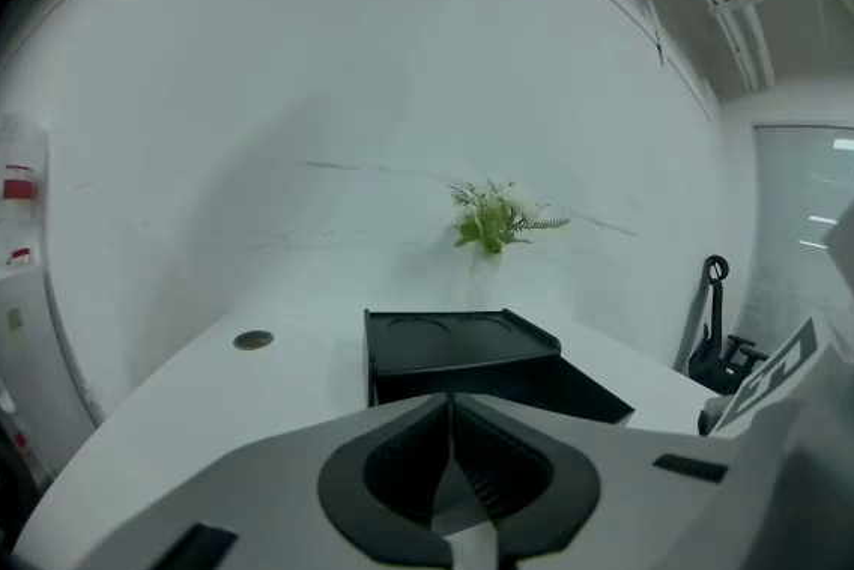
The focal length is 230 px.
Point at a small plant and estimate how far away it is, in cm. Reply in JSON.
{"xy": [496, 214], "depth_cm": 33.2}
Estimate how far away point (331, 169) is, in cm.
34.3
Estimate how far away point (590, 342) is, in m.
0.47
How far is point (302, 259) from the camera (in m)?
0.36
